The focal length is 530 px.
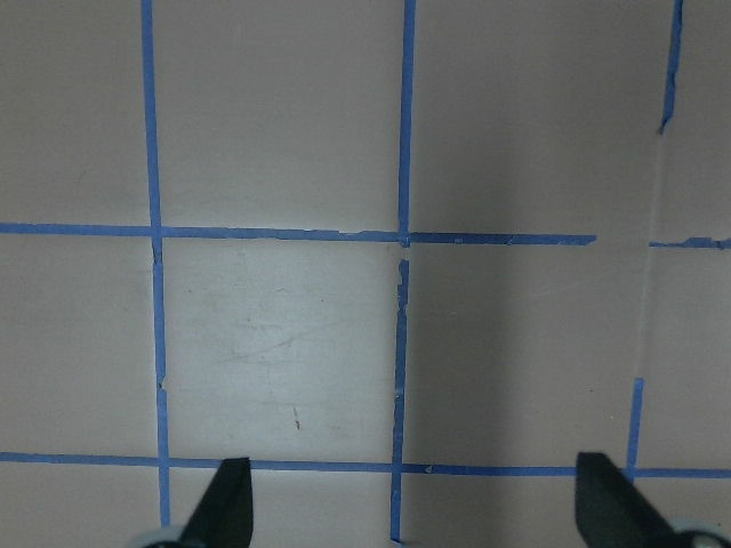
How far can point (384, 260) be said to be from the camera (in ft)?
1.703

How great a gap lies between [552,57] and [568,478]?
0.420m

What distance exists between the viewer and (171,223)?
0.516 m

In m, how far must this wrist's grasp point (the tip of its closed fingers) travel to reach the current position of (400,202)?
0.374

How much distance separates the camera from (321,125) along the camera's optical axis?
0.502m

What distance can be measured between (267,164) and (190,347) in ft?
0.651

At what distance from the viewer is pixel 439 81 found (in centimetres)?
49.5

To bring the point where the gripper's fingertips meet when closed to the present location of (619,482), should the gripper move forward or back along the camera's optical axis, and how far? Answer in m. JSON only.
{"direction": "back", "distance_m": 0.035}

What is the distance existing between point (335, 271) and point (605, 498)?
1.343 ft

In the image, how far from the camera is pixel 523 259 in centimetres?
51.8

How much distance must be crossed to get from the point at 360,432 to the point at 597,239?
30.5 centimetres

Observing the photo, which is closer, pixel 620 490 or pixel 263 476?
pixel 620 490

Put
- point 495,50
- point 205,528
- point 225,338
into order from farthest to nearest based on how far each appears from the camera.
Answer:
point 225,338, point 495,50, point 205,528

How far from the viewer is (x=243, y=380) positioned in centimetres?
53.7

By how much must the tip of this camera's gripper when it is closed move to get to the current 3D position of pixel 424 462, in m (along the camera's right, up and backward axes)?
(0.045, -0.136, -0.388)

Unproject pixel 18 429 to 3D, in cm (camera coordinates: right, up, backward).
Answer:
(-36.2, -15.9, -54.6)

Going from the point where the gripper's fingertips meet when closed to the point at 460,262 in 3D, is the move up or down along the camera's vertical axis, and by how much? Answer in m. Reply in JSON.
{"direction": "up", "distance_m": 0.071}

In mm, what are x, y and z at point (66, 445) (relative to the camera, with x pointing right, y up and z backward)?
(-314, -176, -548)

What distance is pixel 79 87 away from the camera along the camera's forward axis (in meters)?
0.499

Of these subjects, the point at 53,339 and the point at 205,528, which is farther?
the point at 53,339

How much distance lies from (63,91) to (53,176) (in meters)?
0.080

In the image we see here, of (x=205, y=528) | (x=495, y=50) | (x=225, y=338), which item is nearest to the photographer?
(x=205, y=528)

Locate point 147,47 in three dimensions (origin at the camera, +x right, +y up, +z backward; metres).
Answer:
(-0.206, 0.214, -0.493)

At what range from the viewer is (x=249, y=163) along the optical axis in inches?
19.97

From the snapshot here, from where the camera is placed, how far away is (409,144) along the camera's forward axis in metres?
0.504

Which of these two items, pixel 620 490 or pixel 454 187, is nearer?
pixel 620 490

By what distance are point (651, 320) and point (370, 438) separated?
0.306 metres
